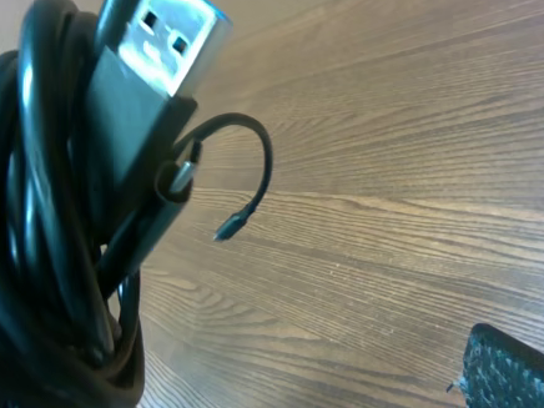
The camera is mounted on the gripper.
Given 1000 millimetres, is the surface at (232, 165) nearer the camera than that?
Options: No | Yes
Yes
The surface at (381, 125) is how far from the camera?
Options: 498 millimetres | 972 millimetres | 1896 millimetres | 3699 millimetres
498 millimetres
Which is at less depth: the surface at (275, 344) or the surface at (462, 311)?
Options: the surface at (462, 311) | the surface at (275, 344)
the surface at (462, 311)
The surface at (508, 354) and the surface at (407, 169): how much farther off is the second one?
Options: 77 millimetres | 362 millimetres | 216 millimetres | 129 millimetres
362 millimetres
So how far away from us is the surface at (394, 257) in this picture?
Options: 408 millimetres | 101 millimetres | 203 millimetres
408 millimetres
